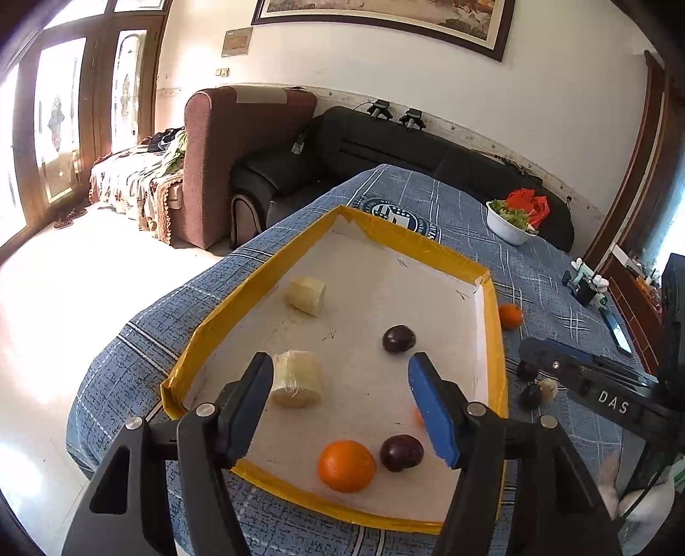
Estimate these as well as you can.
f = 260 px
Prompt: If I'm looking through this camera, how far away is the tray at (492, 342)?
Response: 233 millimeters.

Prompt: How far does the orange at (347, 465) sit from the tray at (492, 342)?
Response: 191 millimeters.

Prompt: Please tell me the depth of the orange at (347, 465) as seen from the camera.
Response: 126 millimeters.

